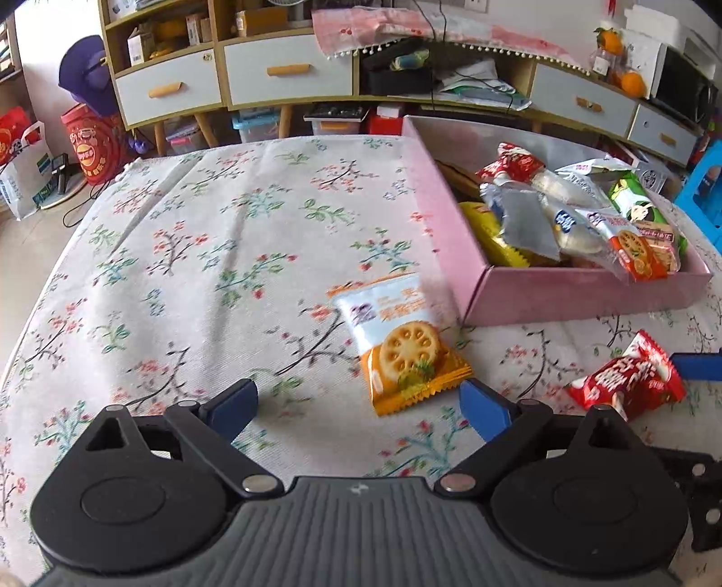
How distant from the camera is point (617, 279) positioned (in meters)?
0.154

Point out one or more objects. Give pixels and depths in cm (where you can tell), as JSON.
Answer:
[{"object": "floral cloth", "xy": [203, 271], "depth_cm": 20.1}, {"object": "orange-and-white biscuit packet", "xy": [400, 343], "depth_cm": 15.6}, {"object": "blue stool", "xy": [704, 185]}, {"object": "box", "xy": [451, 235], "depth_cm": 18.1}]

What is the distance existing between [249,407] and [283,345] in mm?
45

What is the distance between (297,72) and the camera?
756 mm

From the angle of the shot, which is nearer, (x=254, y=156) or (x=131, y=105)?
(x=254, y=156)

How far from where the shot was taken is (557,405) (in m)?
0.147

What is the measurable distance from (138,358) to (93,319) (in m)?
0.060

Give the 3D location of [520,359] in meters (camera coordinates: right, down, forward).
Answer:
(0.087, 0.028, 0.165)

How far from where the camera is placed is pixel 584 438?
0.068 meters

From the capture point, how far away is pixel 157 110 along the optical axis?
0.789 m

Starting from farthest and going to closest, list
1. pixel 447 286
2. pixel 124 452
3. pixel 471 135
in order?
pixel 471 135
pixel 447 286
pixel 124 452

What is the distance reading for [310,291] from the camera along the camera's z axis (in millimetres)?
192

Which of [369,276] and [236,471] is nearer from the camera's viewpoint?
[236,471]

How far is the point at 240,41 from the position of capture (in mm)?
666

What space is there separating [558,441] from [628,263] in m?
0.139

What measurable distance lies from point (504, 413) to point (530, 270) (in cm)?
7.7

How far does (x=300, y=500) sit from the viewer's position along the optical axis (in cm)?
5.5

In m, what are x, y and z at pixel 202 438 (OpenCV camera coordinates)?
(-0.040, 0.034, 0.075)
